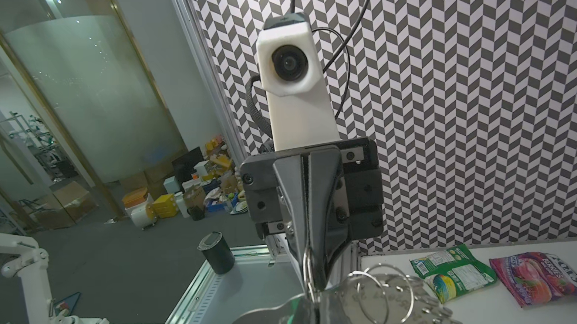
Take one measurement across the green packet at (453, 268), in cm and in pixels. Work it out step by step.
Physical size ~ 12.0 cm
Opposite edges: (446, 250), (463, 294)
Size in the image = sqrt((463 - 446)**2 + (294 - 250)**2) = 47 px
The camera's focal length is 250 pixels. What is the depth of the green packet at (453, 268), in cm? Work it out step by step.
Distance from the camera = focal length * physical size / size in the image = 250 * 12.0 / 47 = 63.8 cm
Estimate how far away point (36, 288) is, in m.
0.597
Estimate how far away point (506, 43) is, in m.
0.499
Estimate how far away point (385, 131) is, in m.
0.610
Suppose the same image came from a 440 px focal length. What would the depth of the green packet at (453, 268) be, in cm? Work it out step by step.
Distance from the camera = focal length * physical size / size in the image = 440 * 12.0 / 47 = 112.3 cm
